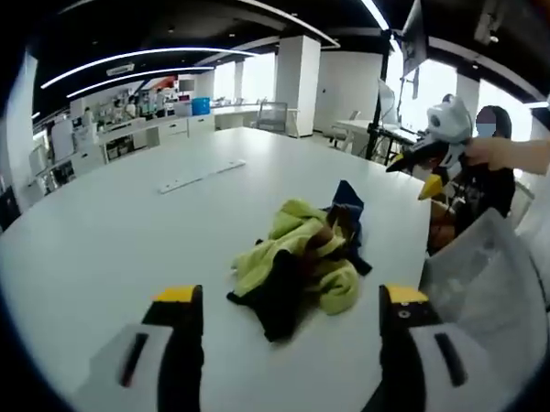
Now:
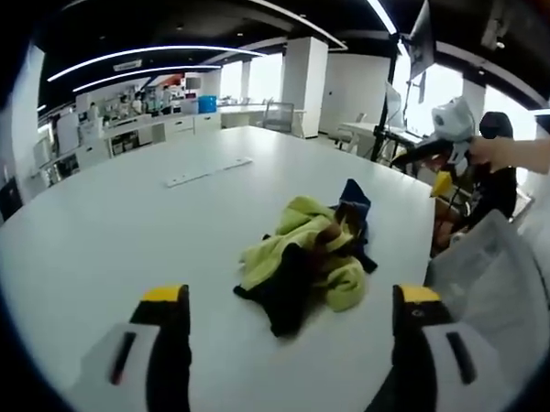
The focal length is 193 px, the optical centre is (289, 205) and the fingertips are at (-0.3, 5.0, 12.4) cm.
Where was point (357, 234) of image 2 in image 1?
[350, 237]
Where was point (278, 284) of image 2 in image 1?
[268, 291]
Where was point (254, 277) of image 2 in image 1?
[246, 284]
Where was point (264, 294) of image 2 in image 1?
[255, 300]
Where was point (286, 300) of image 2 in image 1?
[278, 306]
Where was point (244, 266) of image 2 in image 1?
[236, 273]
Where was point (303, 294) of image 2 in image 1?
[296, 299]
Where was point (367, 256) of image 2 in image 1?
[361, 259]
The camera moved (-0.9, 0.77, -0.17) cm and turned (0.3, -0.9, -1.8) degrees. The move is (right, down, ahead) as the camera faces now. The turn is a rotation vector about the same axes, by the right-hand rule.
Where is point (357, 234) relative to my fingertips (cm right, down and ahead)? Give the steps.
Match in image 1: (350, 237)
Lens distortion: small
Without the rotation = (350, 237) rotated by (-0.3, 0.9, 1.8) degrees = (352, 240)
Disparity in y = 240 - 234 = 6 px, too small to triangulate
Depth by eye ~ 28.9 cm
Right of the camera ~ 10.7 cm
Down from the camera ~ 4.6 cm
Offset = (right, down, depth) - fingertips = (10.7, 4.6, 28.9) - (-0.3, 5.0, 12.4) = (11.0, -0.4, 16.5) cm
Would the fingertips close on that exact spot? no
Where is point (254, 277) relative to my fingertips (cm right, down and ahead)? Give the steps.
Match in image 1: (246, 284)
Lens distortion: small
Without the rotation = (246, 284) rotated by (-0.3, 0.9, 1.8) degrees = (247, 284)
Disparity in x = 247 - 254 = -7 px, too small to triangulate
Depth by eye ~ 22.4 cm
Right of the camera ~ -4.4 cm
Down from the camera ~ 9.0 cm
Offset = (right, down, depth) - fingertips = (-4.4, 9.0, 22.4) - (-0.3, 5.0, 12.4) = (-4.1, 4.0, 10.0) cm
Would the fingertips close on that exact spot? no
